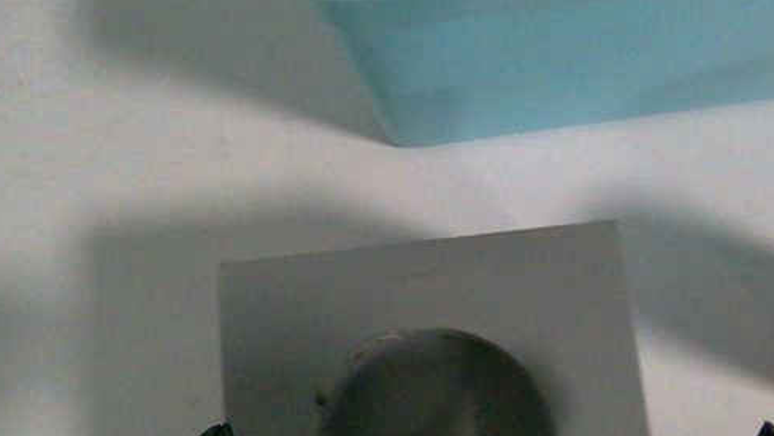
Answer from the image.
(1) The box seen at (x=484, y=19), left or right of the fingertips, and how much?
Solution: Right: 0.5 cm
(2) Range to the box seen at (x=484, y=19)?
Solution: Around 13.8 cm
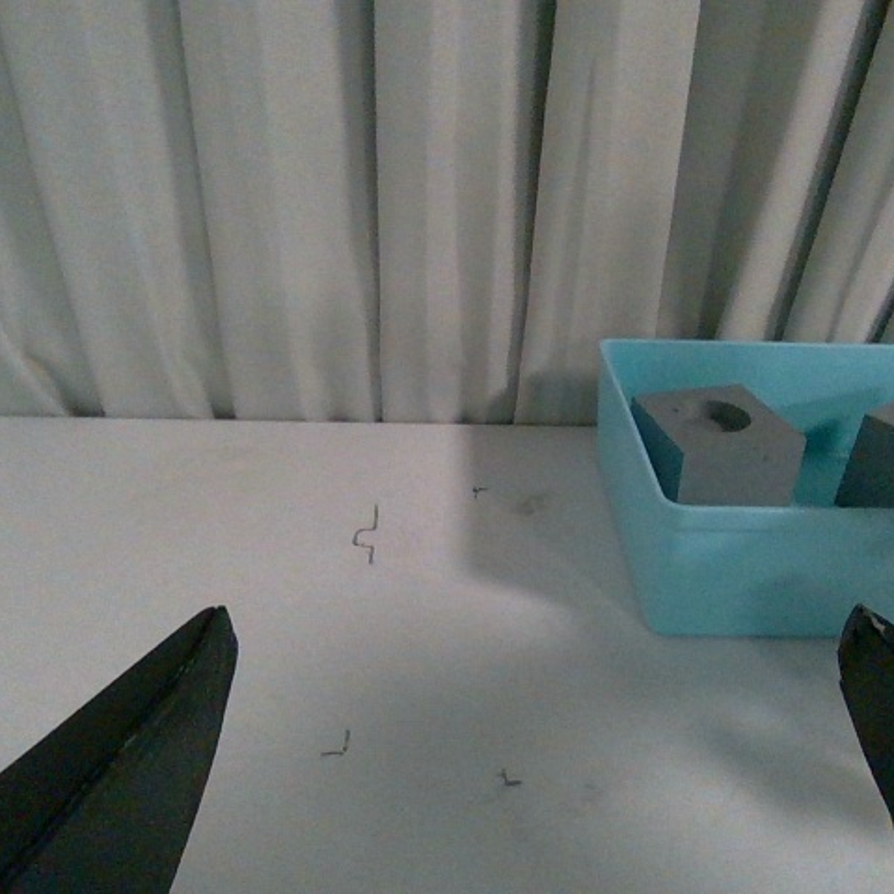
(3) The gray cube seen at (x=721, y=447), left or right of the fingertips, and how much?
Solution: Right: 16.7 cm
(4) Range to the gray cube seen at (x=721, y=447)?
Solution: Around 48.6 cm
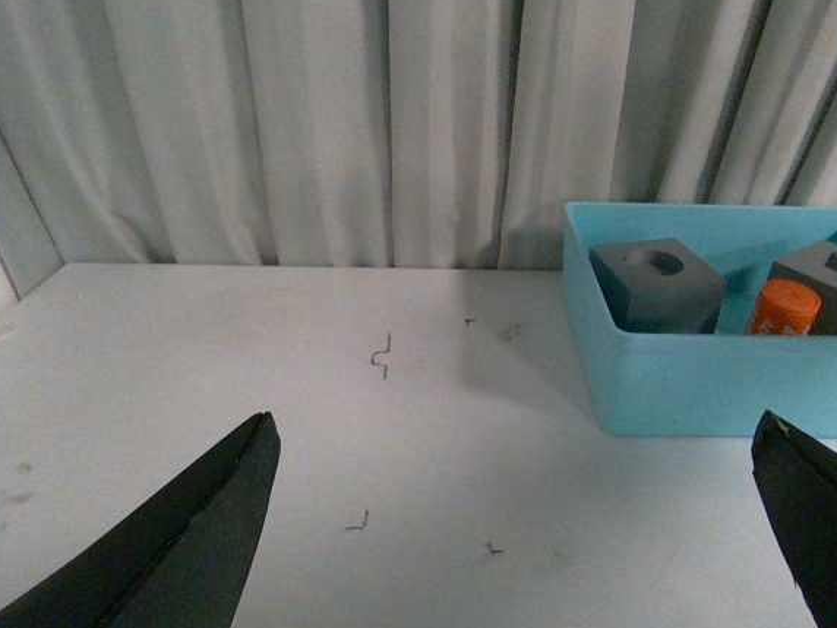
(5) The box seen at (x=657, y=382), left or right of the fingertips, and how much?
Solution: Right: 14.2 cm
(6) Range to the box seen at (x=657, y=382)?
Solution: Around 42.2 cm
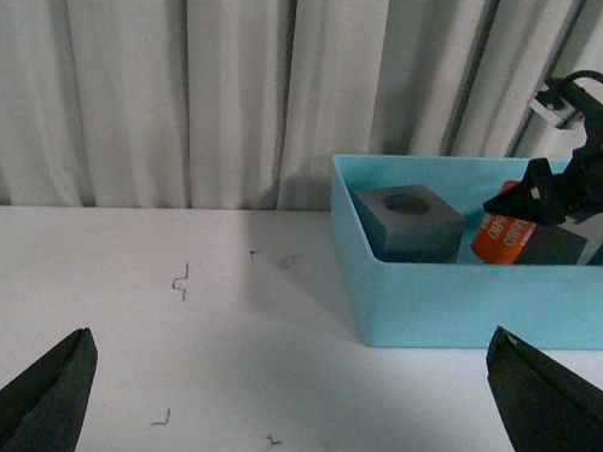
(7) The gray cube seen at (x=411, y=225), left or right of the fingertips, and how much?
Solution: Right: 16.7 cm
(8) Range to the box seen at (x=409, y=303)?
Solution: Around 42.1 cm
